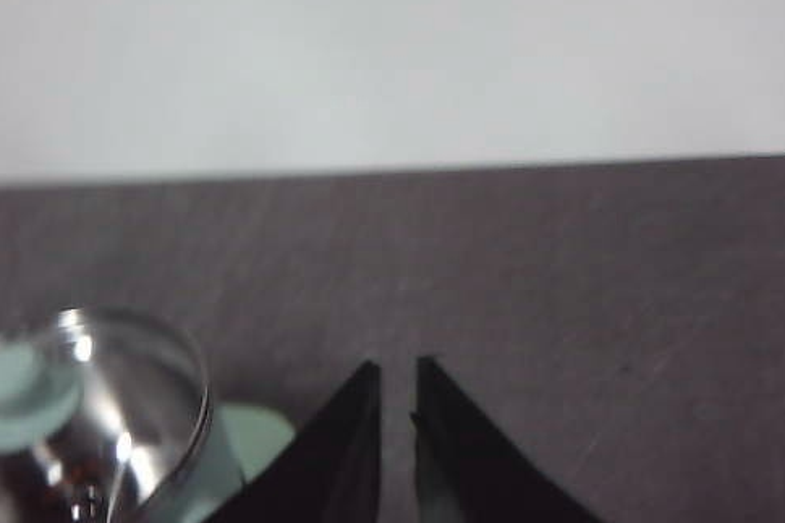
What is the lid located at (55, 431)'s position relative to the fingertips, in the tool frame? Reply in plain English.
Estimate: 15.1 cm left, 13.7 cm down and 16.3 cm forward.

